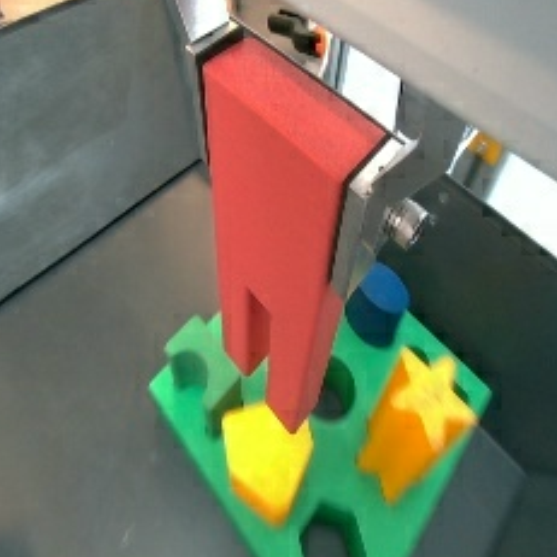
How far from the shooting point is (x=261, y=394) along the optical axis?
346 mm

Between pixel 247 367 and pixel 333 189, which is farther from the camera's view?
pixel 247 367

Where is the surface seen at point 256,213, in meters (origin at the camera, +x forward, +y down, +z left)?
(0.147, -0.019, 0.009)

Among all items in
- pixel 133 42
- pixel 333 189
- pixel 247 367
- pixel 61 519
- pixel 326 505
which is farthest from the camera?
pixel 133 42

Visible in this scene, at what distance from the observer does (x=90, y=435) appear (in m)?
0.37

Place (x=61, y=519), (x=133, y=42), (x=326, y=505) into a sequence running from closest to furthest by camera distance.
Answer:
(x=326, y=505), (x=61, y=519), (x=133, y=42)

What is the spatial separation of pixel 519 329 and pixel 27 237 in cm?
53.4

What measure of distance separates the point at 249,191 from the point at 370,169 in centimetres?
5.0

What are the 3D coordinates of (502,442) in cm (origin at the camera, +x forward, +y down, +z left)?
(38.9, 12.5, -22.7)

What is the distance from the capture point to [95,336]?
0.42 m

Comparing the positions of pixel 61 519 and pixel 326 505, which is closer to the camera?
pixel 326 505

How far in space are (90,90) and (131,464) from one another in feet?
1.16

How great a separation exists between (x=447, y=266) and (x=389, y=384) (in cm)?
14.9

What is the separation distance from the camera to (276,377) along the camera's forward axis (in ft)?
0.67

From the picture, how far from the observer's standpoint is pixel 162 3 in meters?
0.52

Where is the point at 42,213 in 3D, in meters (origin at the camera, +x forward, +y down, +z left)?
(0.447, -0.060, 0.290)

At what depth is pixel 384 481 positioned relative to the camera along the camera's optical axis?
0.30 meters

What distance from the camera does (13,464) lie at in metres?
0.35

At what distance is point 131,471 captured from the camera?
35.5 centimetres

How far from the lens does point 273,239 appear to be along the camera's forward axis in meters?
0.15

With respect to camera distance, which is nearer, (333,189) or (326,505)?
(333,189)

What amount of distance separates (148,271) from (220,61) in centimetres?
36.5

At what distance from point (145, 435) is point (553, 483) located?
15.29 inches
